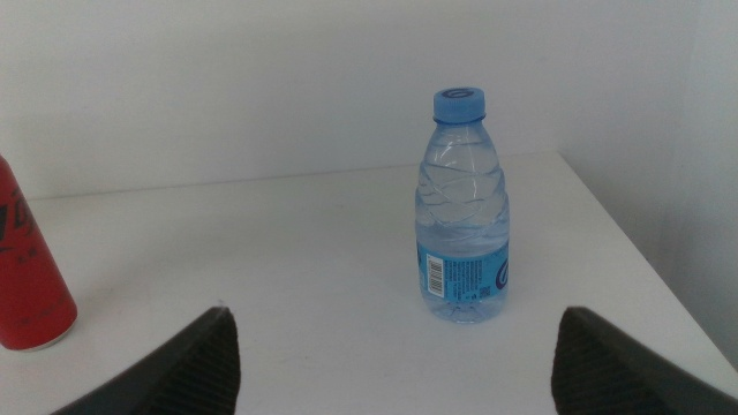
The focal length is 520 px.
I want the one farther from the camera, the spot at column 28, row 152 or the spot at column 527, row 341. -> the spot at column 28, row 152
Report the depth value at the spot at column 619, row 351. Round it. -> approximately 9cm
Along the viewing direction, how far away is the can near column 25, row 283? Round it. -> approximately 38cm
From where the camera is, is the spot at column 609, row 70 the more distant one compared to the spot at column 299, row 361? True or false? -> true
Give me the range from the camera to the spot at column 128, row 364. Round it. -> approximately 38cm
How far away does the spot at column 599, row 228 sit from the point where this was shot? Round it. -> approximately 48cm
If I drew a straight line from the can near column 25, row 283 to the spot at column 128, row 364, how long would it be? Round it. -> approximately 10cm
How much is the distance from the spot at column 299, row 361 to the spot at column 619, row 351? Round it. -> approximately 30cm
